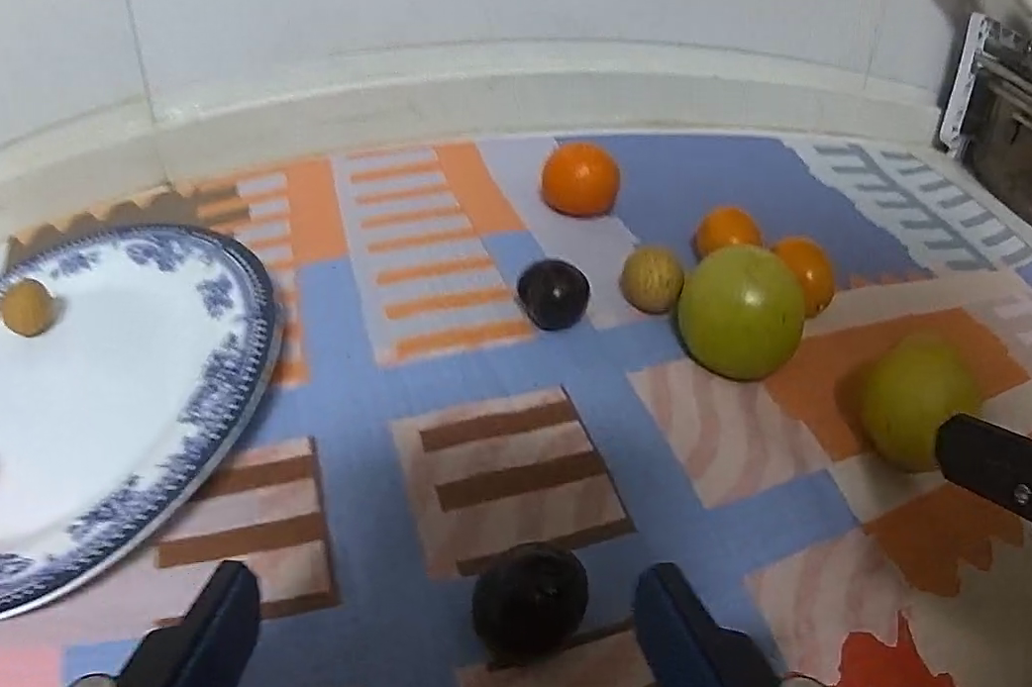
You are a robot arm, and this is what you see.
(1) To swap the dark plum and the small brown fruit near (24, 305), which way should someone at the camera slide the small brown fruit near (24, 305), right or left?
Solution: right
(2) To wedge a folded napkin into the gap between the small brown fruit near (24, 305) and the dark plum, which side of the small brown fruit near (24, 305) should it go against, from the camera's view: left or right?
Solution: right
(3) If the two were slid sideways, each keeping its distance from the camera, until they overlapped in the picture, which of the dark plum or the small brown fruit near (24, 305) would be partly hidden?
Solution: the small brown fruit
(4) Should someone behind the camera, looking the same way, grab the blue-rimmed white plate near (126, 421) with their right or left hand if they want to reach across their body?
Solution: right
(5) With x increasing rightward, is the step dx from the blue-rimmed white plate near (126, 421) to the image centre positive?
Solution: yes
